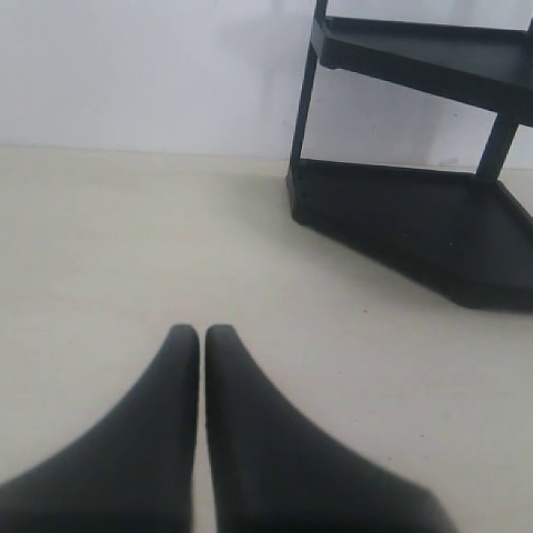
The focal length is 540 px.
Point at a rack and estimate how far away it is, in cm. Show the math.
Location: (451, 230)
Edge pixels: (425, 24), (425, 283)
Apparent size = 283 - 24 = 259 px
Physical size ≈ 25.3 cm
Distance from the camera = focal length · physical size / apparent size = 540 · 25.3 / 259 = 52.7 cm
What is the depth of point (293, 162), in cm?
60.4
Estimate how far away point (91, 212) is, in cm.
55.3
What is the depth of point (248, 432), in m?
0.07
